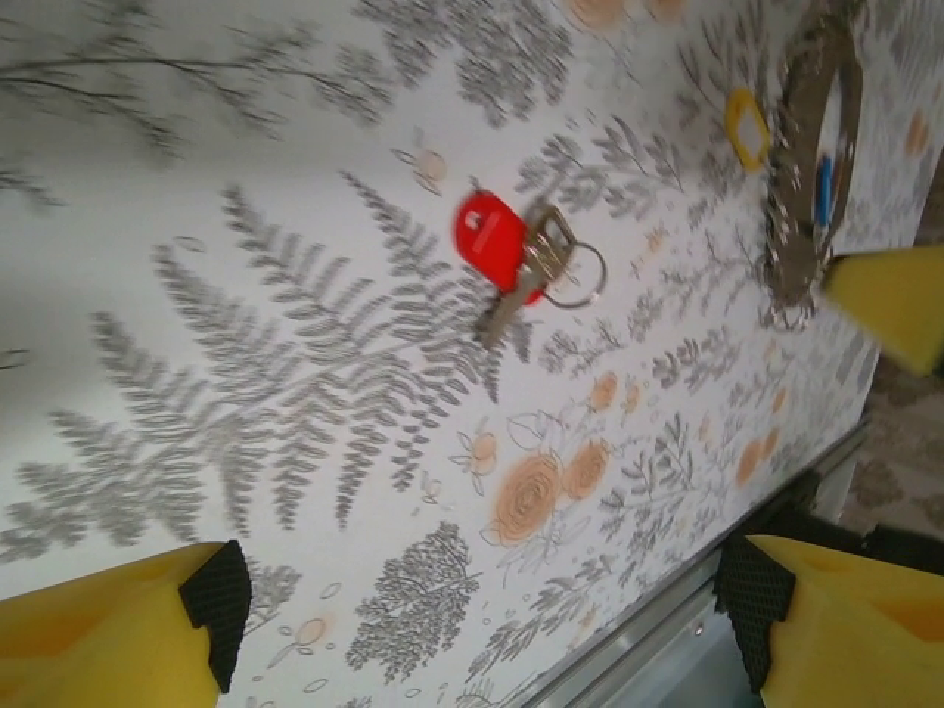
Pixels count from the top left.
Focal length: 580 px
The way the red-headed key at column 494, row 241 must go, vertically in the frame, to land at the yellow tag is up.
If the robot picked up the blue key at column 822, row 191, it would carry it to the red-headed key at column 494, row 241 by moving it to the left in the frame.
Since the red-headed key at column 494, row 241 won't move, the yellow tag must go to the left in the image to meet it.
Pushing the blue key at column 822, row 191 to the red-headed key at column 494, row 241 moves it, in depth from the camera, closer
